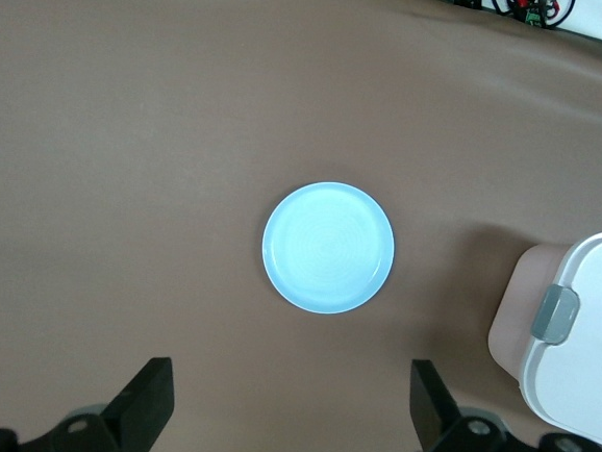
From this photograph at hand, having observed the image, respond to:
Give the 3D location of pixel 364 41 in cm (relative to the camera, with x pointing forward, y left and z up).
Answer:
(57.9, -9.1, 26.7)

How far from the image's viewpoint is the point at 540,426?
0.60 m

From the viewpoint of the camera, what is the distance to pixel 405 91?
0.58 metres

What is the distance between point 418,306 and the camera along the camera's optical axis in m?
0.59

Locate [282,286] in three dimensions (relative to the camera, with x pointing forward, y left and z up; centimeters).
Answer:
(57.4, 2.5, -8.7)

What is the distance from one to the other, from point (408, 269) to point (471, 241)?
103 millimetres

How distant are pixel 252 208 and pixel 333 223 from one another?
118 mm

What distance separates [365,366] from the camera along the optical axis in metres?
0.59

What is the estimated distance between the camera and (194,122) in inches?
22.69

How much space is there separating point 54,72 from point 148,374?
58.2cm

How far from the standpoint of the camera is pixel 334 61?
1.900ft

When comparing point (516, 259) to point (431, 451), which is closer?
point (431, 451)

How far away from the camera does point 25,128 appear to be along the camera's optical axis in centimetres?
56.9

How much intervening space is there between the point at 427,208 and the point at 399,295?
13.4cm

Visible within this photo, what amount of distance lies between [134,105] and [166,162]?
0.296ft

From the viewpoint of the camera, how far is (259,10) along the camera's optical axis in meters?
0.57

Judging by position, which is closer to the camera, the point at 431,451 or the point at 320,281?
the point at 431,451

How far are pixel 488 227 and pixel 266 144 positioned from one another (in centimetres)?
35.2

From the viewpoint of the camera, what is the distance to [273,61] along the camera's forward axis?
57.7 centimetres

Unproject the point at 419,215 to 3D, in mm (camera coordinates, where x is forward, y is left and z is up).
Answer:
(589, -174, 16)
